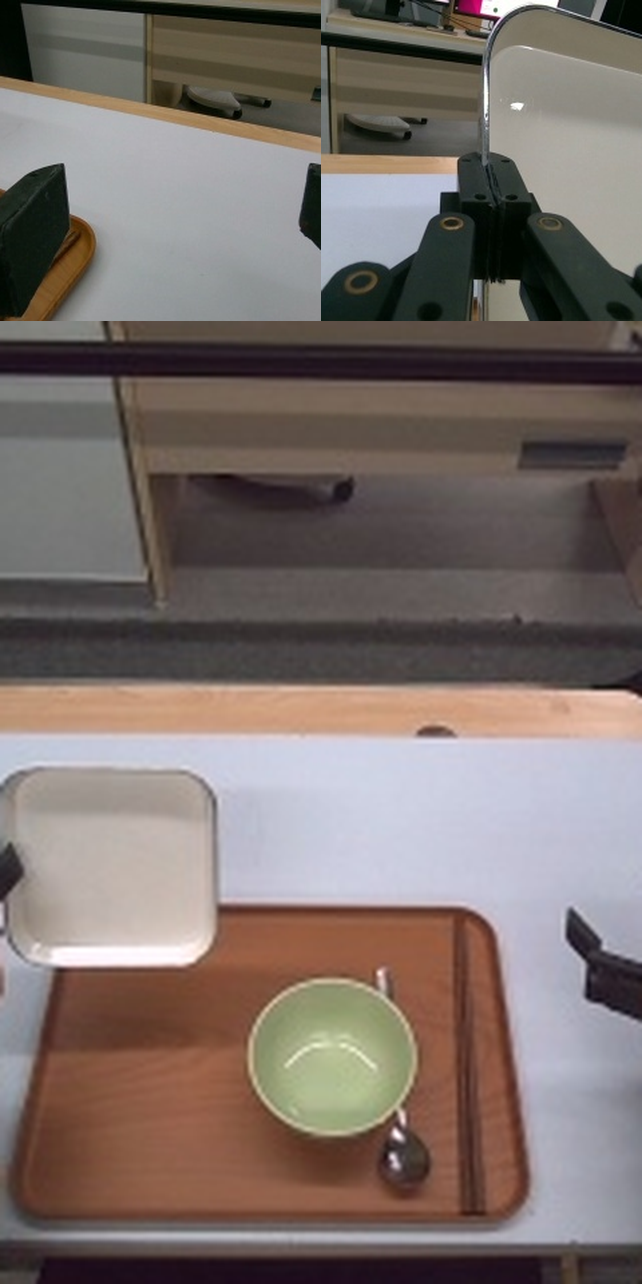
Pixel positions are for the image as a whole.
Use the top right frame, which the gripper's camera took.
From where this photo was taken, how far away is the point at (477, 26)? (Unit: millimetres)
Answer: Maybe 1704 mm.
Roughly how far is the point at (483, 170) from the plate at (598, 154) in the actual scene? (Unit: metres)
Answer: Best guess: 0.114 m.
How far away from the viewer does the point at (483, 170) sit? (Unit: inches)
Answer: Somewhere near 3.8 in.
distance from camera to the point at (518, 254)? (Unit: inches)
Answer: 3.2 in or so.
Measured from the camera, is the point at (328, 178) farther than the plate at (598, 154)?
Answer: yes
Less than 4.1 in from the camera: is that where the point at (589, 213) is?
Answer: no
